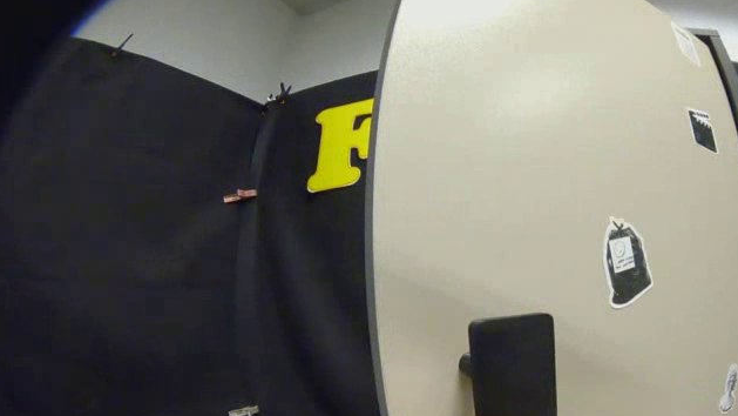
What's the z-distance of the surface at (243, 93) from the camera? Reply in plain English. It's about 1298mm away.
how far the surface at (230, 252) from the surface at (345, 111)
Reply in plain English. About 569mm, straight-line.
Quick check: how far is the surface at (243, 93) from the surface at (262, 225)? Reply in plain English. Looks like 568mm.
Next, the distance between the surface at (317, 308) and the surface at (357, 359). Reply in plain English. It's about 188mm.
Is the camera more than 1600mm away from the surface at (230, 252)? No.
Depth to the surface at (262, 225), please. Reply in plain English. The surface at (262, 225) sits about 1163mm away.
